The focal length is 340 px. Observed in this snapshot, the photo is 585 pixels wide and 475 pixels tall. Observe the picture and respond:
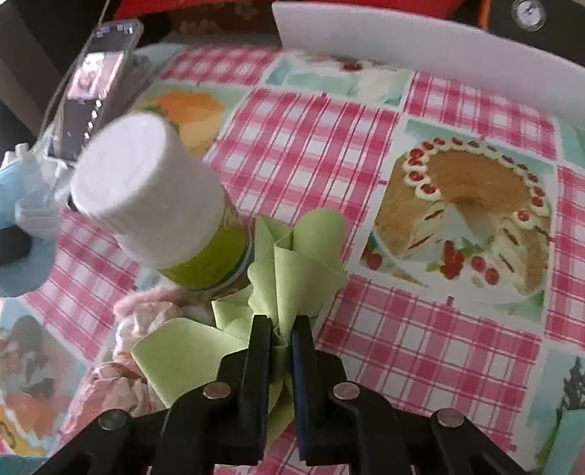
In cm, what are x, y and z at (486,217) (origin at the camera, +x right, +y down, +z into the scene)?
(11.7, -1.2, 18.0)

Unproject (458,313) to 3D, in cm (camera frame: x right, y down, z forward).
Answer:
(8.8, 4.0, 16.1)

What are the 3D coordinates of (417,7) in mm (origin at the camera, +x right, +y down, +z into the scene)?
(113, -202, 234)

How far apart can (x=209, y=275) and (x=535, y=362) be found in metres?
0.183

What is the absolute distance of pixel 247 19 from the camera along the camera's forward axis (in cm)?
44.7

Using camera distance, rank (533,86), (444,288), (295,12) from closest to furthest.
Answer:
(444,288), (533,86), (295,12)

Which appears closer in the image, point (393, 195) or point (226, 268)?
point (226, 268)

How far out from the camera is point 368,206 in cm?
19.9

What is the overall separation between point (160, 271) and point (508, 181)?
21.3cm

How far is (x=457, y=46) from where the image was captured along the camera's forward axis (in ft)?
0.777

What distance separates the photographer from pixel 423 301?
0.168 m

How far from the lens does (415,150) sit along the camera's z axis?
0.208 meters

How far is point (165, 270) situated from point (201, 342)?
3.7 centimetres

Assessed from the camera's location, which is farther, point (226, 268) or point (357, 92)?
point (357, 92)

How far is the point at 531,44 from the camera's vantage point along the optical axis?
0.197 m

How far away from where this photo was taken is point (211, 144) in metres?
0.245

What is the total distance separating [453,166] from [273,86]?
15.6cm

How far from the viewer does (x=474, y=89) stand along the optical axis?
0.224 metres

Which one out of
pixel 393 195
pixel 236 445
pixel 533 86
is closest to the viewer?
pixel 236 445

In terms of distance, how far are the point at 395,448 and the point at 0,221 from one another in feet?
0.660

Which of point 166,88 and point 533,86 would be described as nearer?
point 533,86

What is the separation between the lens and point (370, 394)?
0.250 feet

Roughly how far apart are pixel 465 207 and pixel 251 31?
1.472 feet
